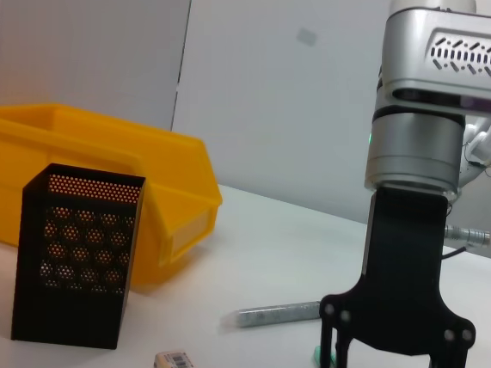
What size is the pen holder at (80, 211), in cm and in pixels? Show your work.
Physical size ≈ 13.0 cm
Edges: (64, 344), (86, 168)
Size in the image = √((86 − 64)² + (344 − 168)²) = 177 px
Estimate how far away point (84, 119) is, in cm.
58.6
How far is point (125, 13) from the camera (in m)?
0.69
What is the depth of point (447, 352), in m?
0.28
